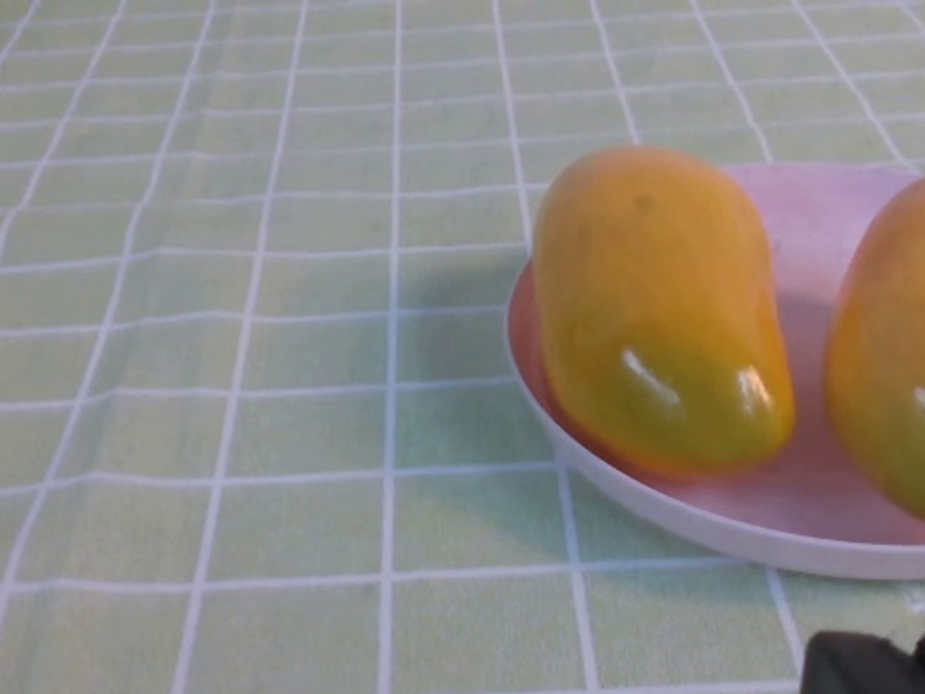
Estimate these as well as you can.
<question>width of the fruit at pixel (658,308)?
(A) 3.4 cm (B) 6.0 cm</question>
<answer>B</answer>
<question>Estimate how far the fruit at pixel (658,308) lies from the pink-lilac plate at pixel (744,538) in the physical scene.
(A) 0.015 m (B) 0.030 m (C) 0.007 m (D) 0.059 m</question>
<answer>D</answer>
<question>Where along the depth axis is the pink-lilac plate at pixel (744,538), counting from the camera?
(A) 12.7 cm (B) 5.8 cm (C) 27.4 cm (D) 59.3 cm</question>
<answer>C</answer>
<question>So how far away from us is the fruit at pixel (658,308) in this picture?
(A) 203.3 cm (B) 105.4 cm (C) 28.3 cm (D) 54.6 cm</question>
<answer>C</answer>
